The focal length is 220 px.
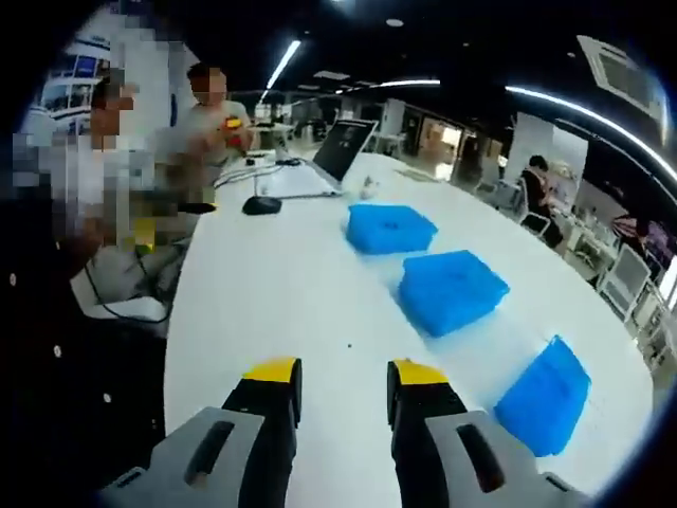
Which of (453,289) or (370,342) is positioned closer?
(370,342)

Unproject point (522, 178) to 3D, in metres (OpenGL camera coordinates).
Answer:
(1.865, 0.811, -1.679)

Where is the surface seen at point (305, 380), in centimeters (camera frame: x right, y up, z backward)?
(-4.0, -13.0, -20.7)

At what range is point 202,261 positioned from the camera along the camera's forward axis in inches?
13.20

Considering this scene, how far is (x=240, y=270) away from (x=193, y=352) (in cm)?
16.1

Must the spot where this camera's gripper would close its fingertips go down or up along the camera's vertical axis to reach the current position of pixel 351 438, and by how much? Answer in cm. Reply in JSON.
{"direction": "down", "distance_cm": 11.7}

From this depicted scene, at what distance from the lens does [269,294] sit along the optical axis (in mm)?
302

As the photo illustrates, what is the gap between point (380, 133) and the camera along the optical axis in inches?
177.70

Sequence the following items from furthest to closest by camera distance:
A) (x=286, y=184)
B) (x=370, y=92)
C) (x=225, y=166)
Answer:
(x=370, y=92)
(x=225, y=166)
(x=286, y=184)

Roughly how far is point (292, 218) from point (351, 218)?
0.470 ft

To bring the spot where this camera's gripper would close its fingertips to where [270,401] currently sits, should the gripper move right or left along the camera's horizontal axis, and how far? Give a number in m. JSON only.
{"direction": "left", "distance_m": 0.038}

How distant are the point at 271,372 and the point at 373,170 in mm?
1085

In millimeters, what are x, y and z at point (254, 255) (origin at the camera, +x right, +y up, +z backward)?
(-155, 1, -371)

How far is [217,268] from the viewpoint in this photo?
32.9cm

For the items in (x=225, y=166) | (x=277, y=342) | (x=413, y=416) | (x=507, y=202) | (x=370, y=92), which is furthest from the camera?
(x=370, y=92)

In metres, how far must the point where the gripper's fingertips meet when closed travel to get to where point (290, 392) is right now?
0.063

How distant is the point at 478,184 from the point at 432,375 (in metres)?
3.061

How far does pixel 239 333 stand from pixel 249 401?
0.666 ft

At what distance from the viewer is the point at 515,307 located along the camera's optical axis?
33.2 cm

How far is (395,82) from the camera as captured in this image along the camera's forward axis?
145.49 inches

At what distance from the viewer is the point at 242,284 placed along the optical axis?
1.021 feet

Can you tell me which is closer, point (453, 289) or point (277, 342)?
point (277, 342)

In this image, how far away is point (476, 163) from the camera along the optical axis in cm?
380.7

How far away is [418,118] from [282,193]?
15.529 feet

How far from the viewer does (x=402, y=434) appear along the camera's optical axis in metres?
0.057

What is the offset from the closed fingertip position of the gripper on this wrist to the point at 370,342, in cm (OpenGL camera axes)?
(2.3, -5.0, -13.2)

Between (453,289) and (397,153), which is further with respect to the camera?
(397,153)
